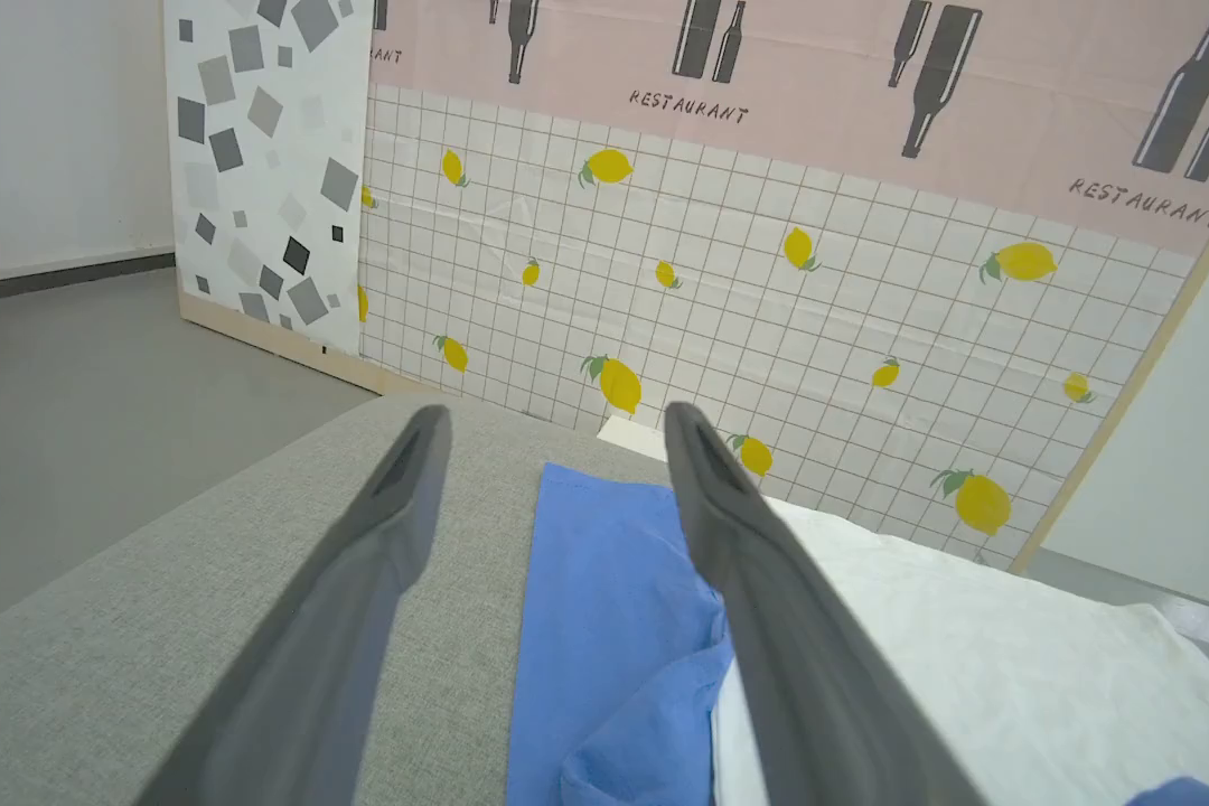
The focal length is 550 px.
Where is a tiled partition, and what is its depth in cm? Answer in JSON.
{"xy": [774, 281], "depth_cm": 84.5}
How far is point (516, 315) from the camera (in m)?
1.036
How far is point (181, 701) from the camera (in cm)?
22.8
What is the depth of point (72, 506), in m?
0.824
